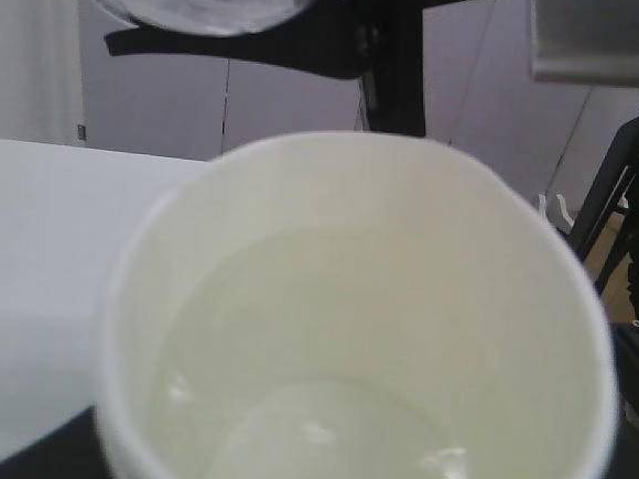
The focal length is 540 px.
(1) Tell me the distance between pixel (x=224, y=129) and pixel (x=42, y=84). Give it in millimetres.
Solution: 513
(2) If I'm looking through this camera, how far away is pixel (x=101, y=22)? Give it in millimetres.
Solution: 1339
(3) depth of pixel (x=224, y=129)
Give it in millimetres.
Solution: 1622
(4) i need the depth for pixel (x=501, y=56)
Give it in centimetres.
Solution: 166.6
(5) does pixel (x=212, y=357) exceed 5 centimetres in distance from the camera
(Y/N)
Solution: Y.
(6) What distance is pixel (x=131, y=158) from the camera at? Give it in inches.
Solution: 18.7
